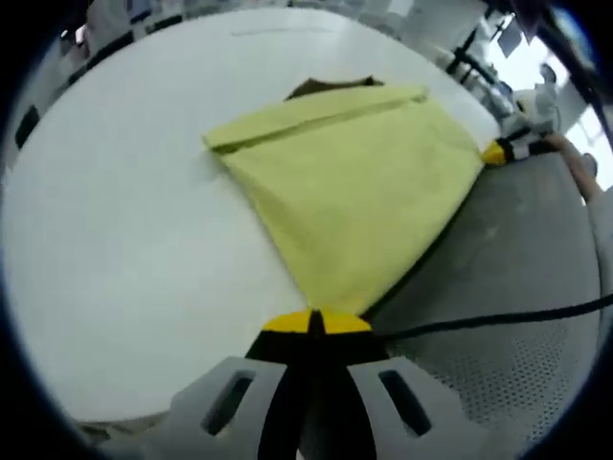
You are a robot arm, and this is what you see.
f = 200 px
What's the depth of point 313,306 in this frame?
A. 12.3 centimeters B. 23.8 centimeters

A

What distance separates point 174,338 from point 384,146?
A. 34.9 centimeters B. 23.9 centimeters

B

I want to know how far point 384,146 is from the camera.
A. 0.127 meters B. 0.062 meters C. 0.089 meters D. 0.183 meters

D

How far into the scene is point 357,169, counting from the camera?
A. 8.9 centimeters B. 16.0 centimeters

B

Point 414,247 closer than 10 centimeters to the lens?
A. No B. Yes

A

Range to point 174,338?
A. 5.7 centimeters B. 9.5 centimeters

B

